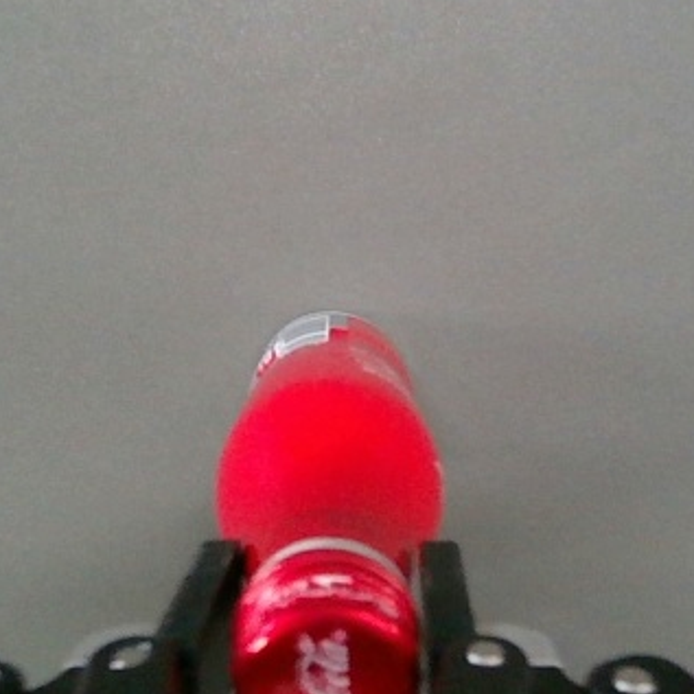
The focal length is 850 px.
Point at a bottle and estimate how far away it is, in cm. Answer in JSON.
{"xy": [331, 469], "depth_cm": 16.0}
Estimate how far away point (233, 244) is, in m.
0.29
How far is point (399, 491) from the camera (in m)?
0.16
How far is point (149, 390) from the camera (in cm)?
29.6
